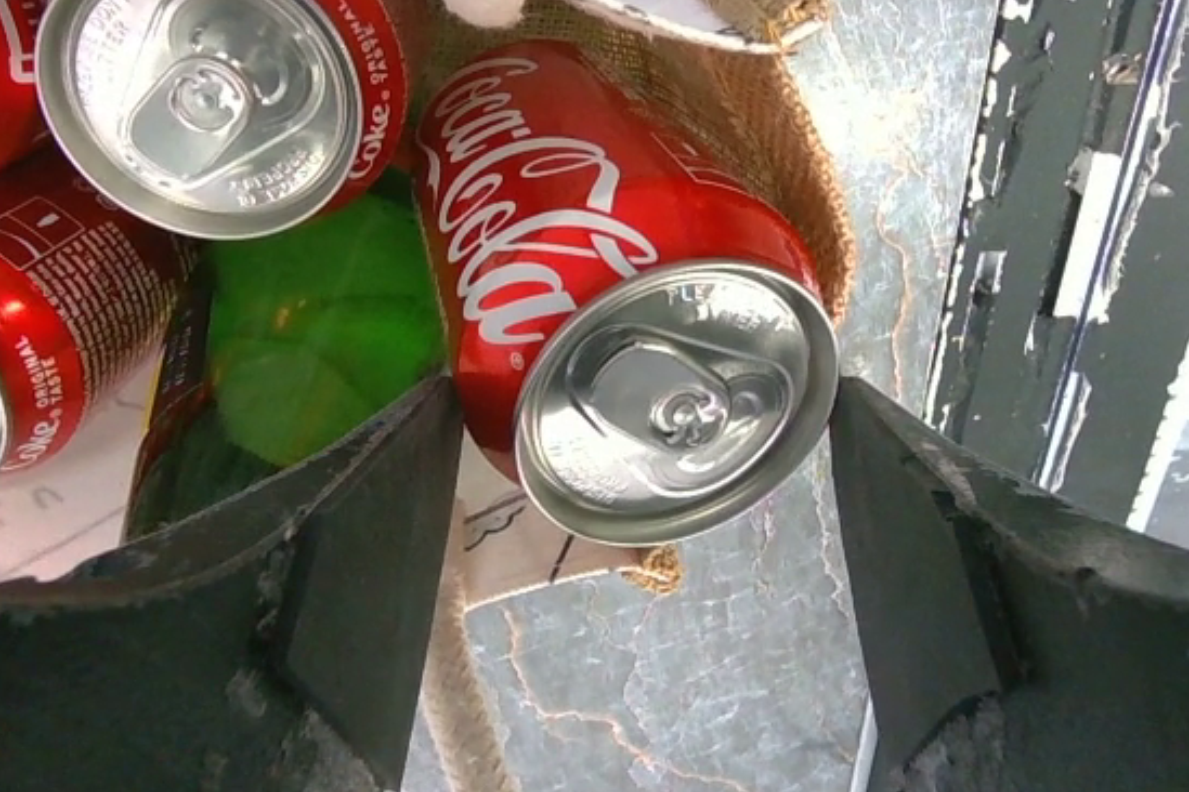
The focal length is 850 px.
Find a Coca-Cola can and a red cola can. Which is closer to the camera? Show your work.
Coca-Cola can: pixel (639, 330), depth ≈ 12.9 cm
Red cola can: pixel (63, 286), depth ≈ 17.6 cm
Comparison: 12.9 < 17.6
Answer: Coca-Cola can
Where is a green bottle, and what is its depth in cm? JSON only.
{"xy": [304, 330], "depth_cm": 17.3}
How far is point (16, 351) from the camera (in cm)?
16.7
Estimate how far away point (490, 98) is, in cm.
17.9
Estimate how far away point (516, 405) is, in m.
0.13
